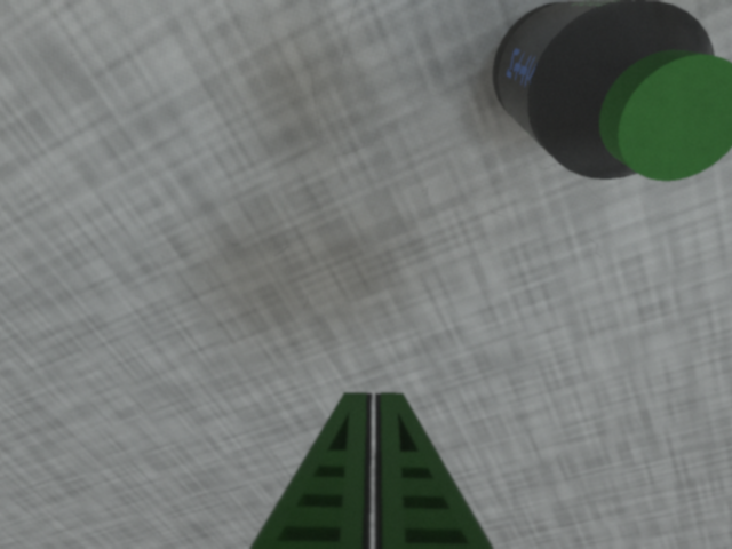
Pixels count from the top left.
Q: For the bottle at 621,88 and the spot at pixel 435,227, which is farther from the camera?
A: The spot at pixel 435,227
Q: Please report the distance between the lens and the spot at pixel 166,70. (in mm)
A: ~230 millimeters
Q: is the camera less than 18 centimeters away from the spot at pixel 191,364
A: Nope
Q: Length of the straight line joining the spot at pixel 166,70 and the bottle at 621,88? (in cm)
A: ~19.8 centimeters
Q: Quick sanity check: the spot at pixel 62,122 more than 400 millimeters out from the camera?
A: Nope
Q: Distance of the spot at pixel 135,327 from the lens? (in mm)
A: ~305 millimeters
